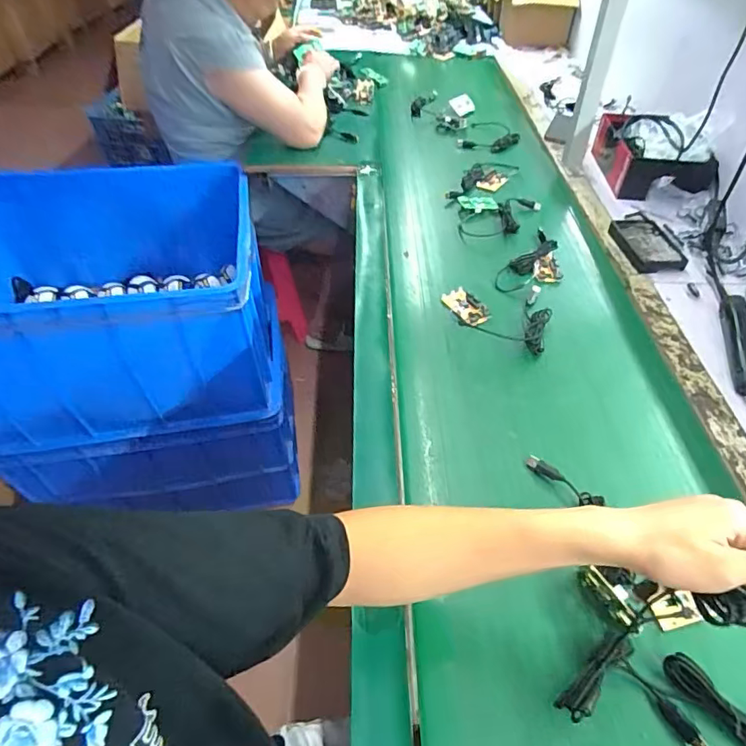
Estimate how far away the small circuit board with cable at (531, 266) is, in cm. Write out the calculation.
Edges: (556, 240), (504, 293)
True span: about 12.9 cm
Span in the image = sqrt((556 - 504)^2 + (293 - 240)^2) = 74 px
Focal length: about 500 px
Depth = focal length * true span / span in the image = 500 * 12.9 / 74 = 87.2 cm
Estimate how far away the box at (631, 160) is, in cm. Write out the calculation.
Edges: (593, 156), (715, 156)
True span: about 27.1 cm
Span in the image = 715 - 593 = 122 px
Depth = focal length * true span / span in the image = 500 * 27.1 / 122 = 111.1 cm
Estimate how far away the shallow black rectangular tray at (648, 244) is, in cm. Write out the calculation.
Edges: (611, 222), (685, 267)
True span: about 16.3 cm
Span in the image = sqrt((685 - 611)^2 + (267 - 222)^2) = 87 px
Depth = focal length * true span / span in the image = 500 * 16.3 / 87 = 93.7 cm
